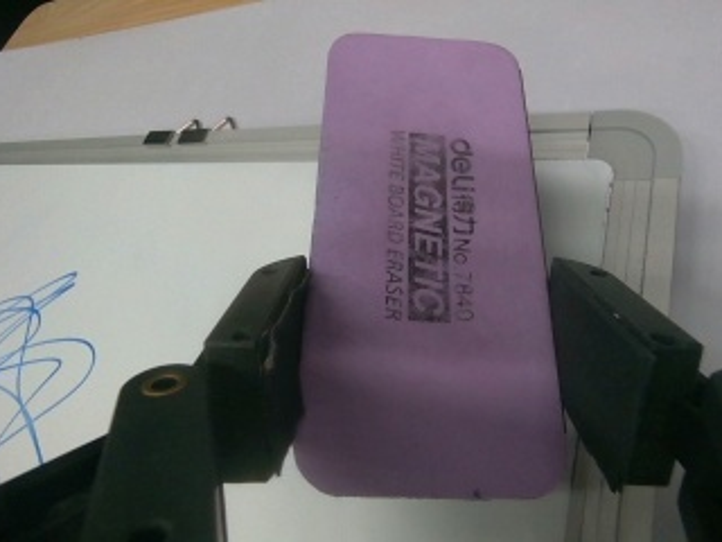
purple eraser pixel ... (x=425, y=272)
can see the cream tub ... No
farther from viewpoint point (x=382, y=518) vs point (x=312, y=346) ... Point (x=382, y=518)
